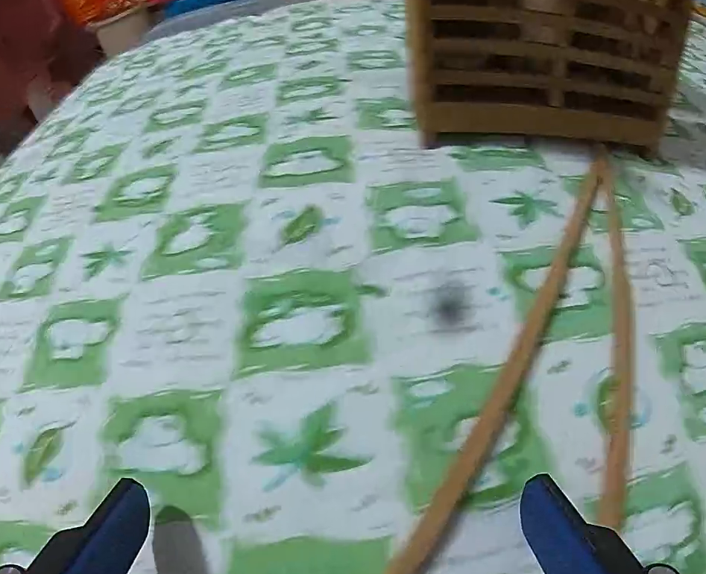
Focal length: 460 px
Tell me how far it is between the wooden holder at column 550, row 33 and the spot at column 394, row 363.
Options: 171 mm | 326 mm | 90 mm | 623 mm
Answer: 171 mm
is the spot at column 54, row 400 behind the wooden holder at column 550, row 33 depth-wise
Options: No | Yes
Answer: No
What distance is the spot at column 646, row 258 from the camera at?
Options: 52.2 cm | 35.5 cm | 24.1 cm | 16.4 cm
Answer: 16.4 cm
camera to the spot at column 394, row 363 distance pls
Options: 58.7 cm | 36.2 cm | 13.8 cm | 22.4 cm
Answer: 13.8 cm
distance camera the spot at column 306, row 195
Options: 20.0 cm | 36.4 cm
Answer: 20.0 cm
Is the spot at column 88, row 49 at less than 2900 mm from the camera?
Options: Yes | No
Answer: Yes
